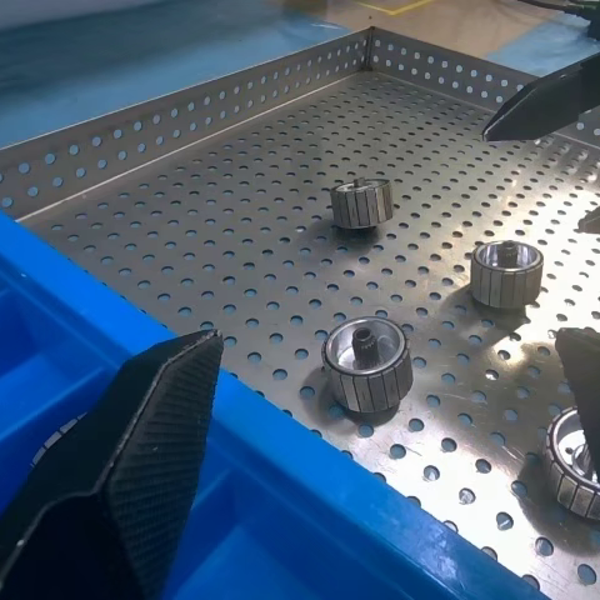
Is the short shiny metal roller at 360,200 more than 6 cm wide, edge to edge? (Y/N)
N
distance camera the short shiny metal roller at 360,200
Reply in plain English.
As far as I can tell, the short shiny metal roller at 360,200 is 27.2 cm from the camera.
